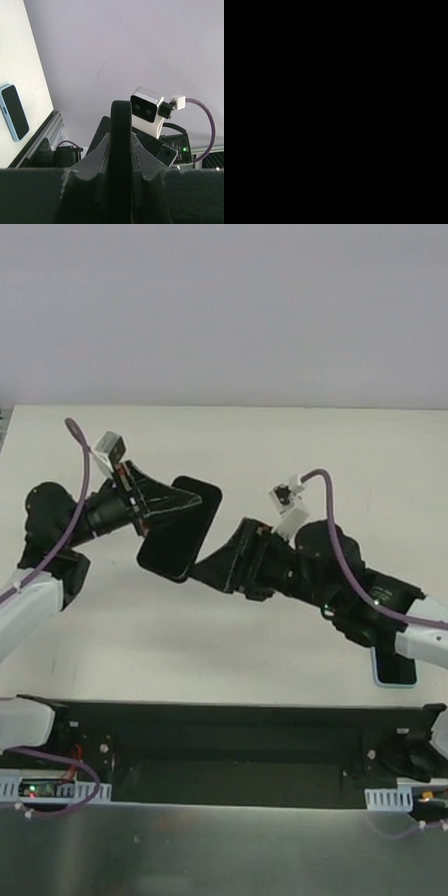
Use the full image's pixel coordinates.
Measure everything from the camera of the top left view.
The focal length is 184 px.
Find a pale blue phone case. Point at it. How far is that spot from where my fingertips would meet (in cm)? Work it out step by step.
Where the fingertips would meet: pixel (120, 136), depth ≈ 14.9 cm
Pale blue phone case: pixel (12, 112), depth ≈ 48.0 cm
Forward = object depth − fingertip depth = 48.0 − 14.9 = 33.1 cm
Right of the fingertips ≈ -29.0 cm
Down from the fingertips ≈ -2.3 cm
Distance = √(forward² + right² + down²) = √(33.1² + (-29.0)² + (-2.3)²) = 44.1 cm
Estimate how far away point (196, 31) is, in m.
0.72
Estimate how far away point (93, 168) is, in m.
0.08
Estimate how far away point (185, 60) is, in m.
0.77
